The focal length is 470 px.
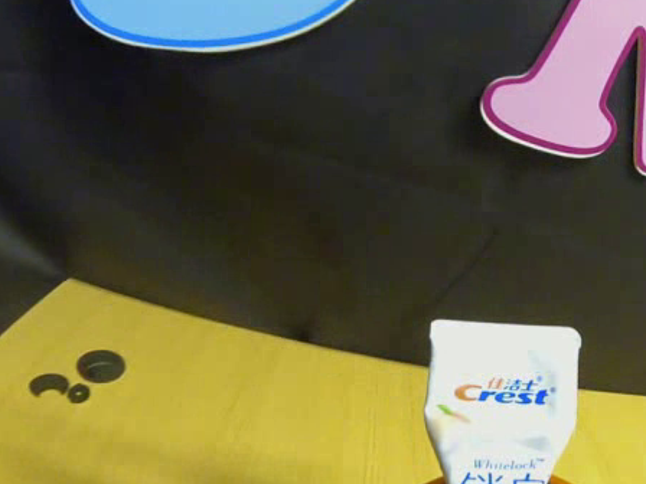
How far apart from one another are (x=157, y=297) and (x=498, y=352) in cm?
47.1

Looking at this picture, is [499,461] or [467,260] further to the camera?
[467,260]

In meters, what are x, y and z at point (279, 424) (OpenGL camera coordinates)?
(-0.052, -0.186, -0.403)

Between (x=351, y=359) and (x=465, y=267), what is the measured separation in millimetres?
189

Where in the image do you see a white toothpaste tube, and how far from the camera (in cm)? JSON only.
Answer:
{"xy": [502, 428], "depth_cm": 11.3}

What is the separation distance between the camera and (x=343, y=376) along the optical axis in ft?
1.581

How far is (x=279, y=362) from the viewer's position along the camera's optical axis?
49.3cm

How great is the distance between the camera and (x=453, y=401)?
0.401 feet

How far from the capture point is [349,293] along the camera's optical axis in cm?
45.8

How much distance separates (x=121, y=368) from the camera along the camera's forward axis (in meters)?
0.438

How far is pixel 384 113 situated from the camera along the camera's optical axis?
35.3 cm

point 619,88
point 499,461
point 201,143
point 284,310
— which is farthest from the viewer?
point 284,310

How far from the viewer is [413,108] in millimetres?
346

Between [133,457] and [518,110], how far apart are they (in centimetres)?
45.0

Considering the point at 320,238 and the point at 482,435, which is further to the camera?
the point at 320,238

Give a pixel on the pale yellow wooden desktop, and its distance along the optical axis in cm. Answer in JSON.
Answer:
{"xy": [188, 471], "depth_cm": 33.1}

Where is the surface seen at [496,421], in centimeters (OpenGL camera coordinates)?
(4.6, -5.8, -11.4)

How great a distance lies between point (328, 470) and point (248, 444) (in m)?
0.074

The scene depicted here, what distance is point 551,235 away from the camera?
376 mm
